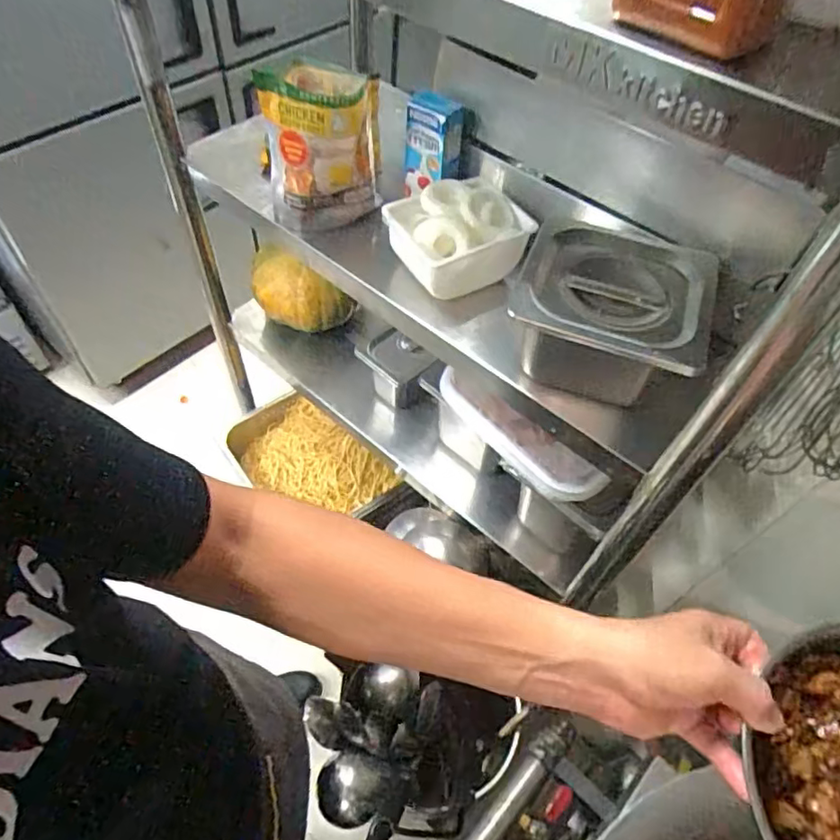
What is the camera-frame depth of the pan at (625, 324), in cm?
58.8
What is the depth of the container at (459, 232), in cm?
66.7
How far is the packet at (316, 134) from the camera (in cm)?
70.2
